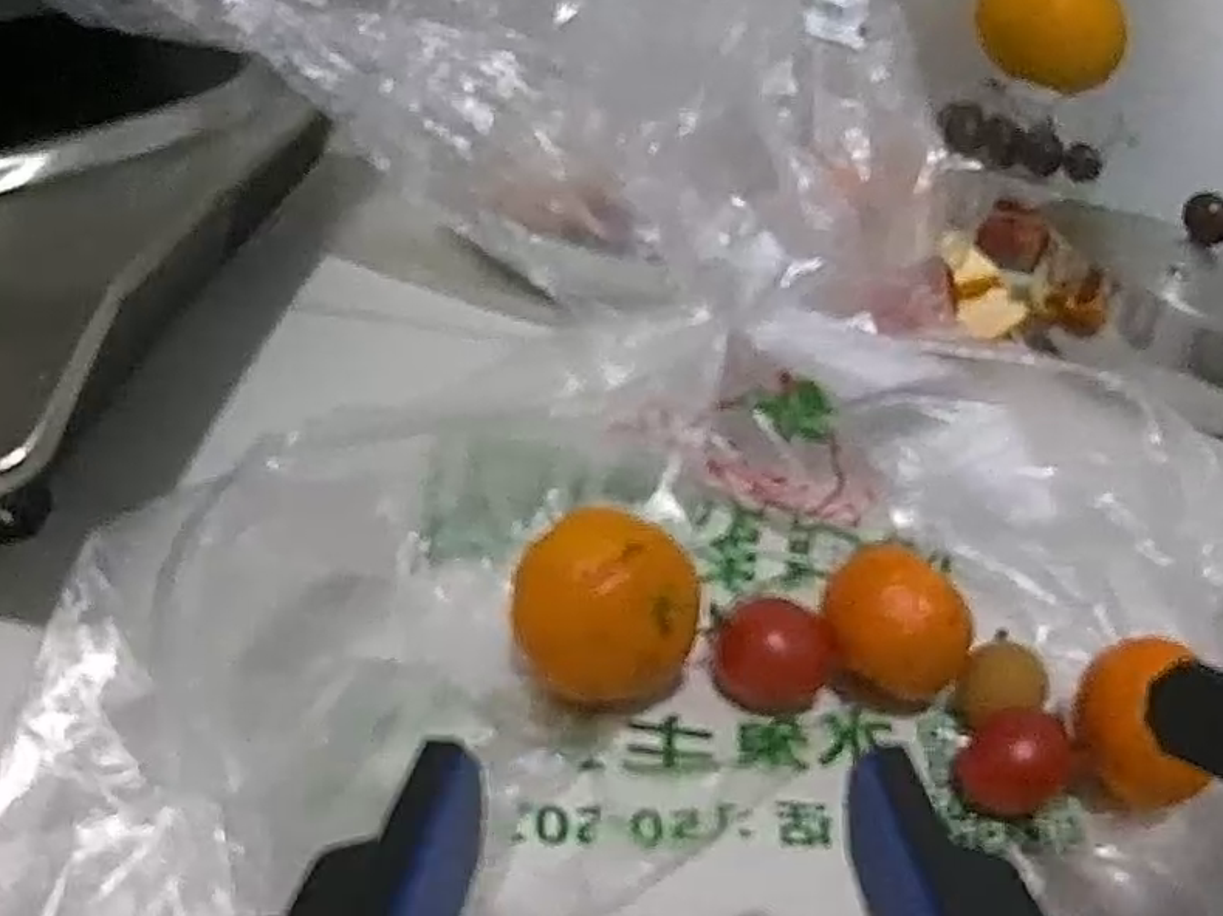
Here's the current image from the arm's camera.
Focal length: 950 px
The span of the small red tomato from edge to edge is 0.030 metres.
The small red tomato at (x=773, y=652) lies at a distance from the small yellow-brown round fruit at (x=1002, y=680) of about 0.061 metres.
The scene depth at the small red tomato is 0.224 metres.
